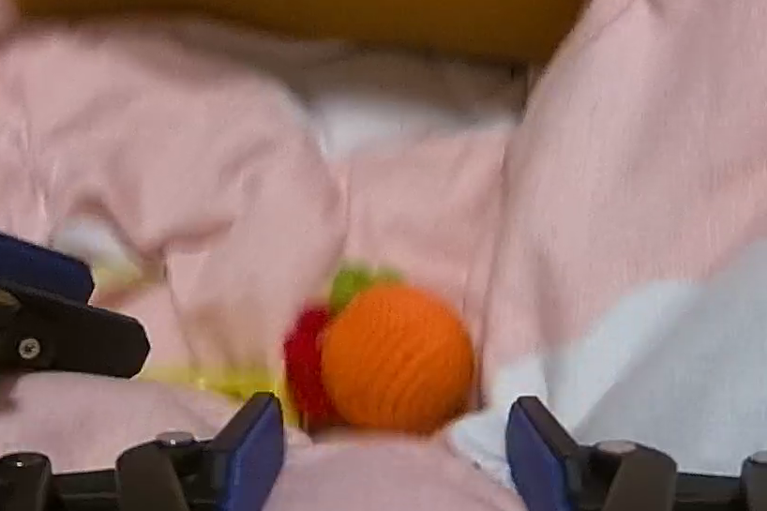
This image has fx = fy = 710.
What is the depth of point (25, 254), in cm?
17.3
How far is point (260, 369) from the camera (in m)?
0.239
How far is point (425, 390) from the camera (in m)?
0.181
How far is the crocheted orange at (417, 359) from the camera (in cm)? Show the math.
True size ~ 4.2 cm
Endpoints: (320, 359), (475, 359)
Apparent size = 475 - 320 = 155 px
Distance from the camera = focal length * true size / apparent size = 710 * 4.2 / 155 = 19.2 cm
